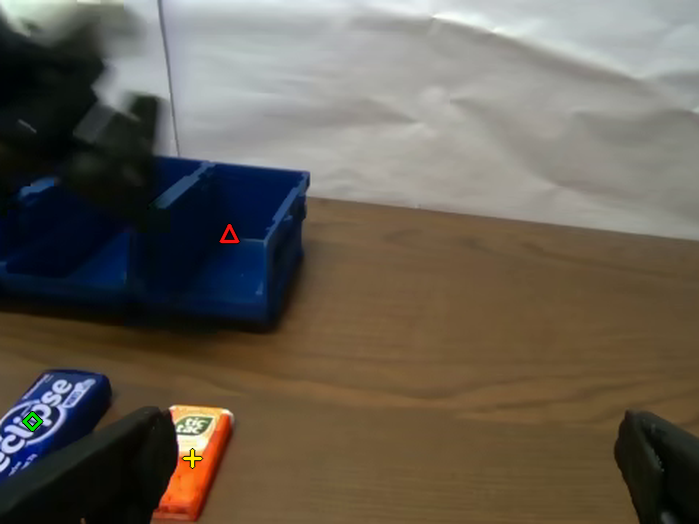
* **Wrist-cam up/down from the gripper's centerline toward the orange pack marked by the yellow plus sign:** Down.
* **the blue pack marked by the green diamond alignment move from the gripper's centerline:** Left: 19.8 centimeters / down: 11.8 centimeters.
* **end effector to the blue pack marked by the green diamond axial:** 10.6 centimeters.
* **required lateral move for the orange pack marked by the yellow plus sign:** Left.
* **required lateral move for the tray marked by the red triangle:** Left.
